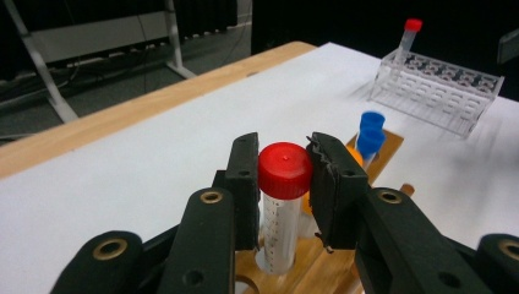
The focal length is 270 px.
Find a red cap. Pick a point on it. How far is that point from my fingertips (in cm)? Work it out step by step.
Where the fingertips would meet: pixel (282, 165), depth ≈ 11.4 cm
Red cap: pixel (285, 164), depth ≈ 8.9 cm
Forward = object depth - fingertip depth = 8.9 - 11.4 = -2.5 cm
Right of the fingertips ≈ -0.1 cm
Down from the fingertips ≈ -0.2 cm
Straight-line distance = sqrt(forward^2 + right^2 + down^2) = sqrt((-2.5)^2 + (-0.1)^2 + (-0.2)^2) = 2.5 cm
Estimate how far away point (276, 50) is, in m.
0.662
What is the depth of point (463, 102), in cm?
36.0
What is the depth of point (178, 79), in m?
1.779
